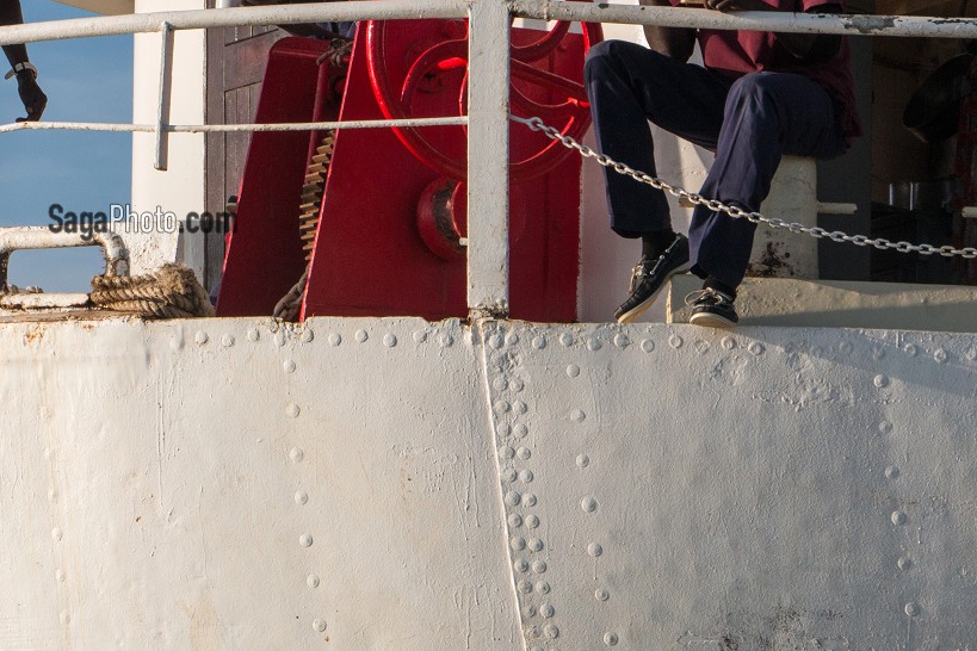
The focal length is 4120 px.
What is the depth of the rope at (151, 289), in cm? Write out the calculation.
Edge pixels: (88, 294), (207, 291)
True size: about 37.0 cm
Size in the image = sqrt((207 - 88)^2 + (294 - 291)^2) = 119 px
Depth = focal length * true size / size in the image = 4120 * 37.0 / 119 = 1281.0 cm
